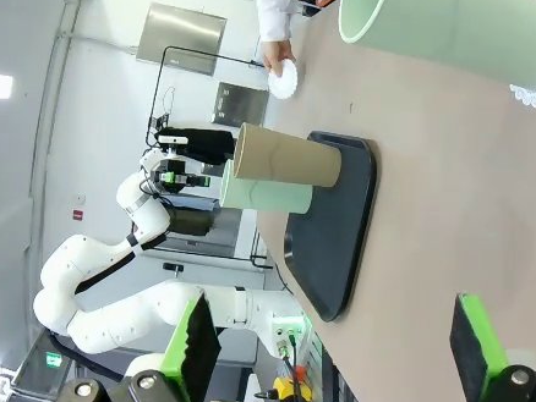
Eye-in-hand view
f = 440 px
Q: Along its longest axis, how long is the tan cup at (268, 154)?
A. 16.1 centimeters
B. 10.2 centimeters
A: A. 16.1 centimeters
